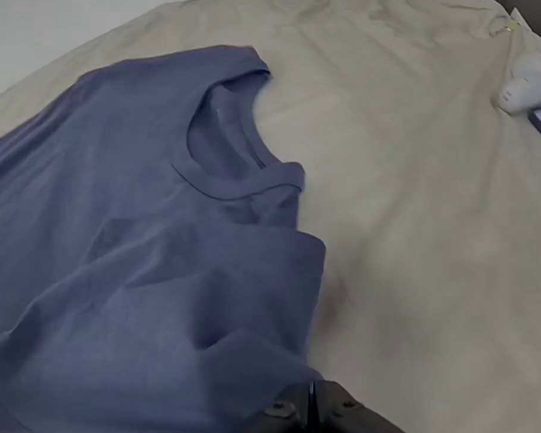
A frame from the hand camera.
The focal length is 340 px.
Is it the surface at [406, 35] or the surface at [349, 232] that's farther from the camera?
Checking the surface at [406, 35] against the surface at [349, 232], the farther from the camera turns out to be the surface at [406, 35].
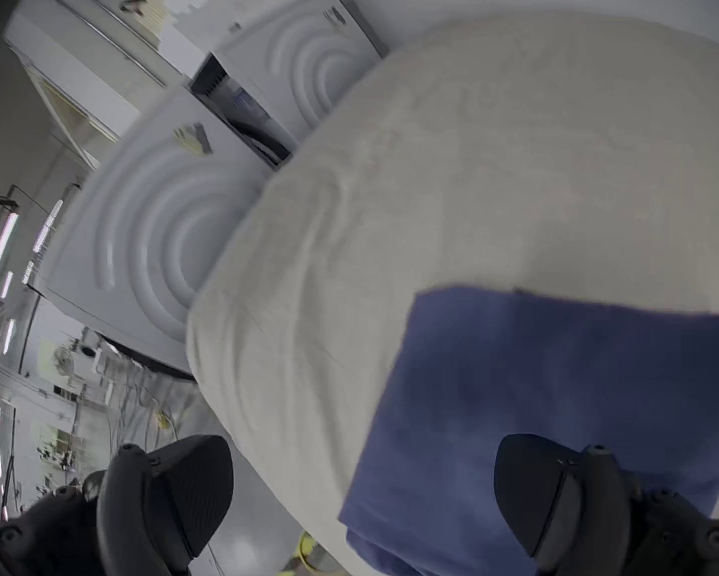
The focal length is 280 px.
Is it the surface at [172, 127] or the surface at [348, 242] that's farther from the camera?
Checking the surface at [172, 127] against the surface at [348, 242], the farther from the camera turns out to be the surface at [172, 127].
